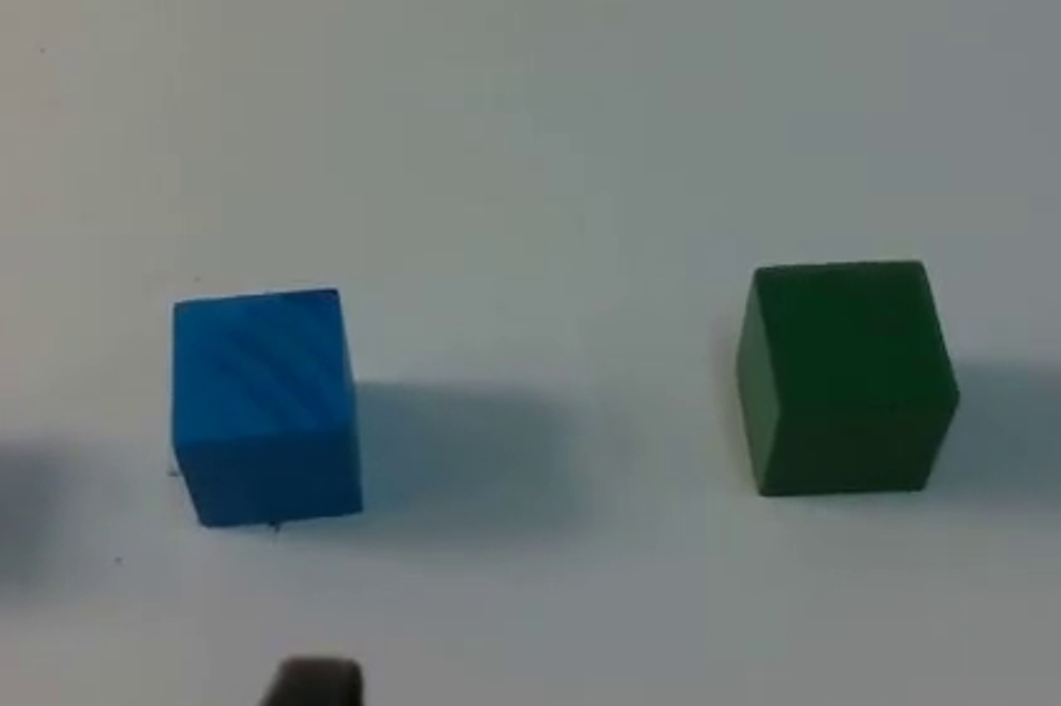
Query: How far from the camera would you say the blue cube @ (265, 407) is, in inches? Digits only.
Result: 16.7
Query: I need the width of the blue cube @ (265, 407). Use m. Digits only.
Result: 0.051
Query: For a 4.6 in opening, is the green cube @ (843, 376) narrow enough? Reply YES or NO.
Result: YES
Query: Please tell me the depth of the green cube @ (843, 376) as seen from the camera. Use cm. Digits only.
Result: 42.3
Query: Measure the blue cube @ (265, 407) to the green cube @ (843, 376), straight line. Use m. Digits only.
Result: 0.159
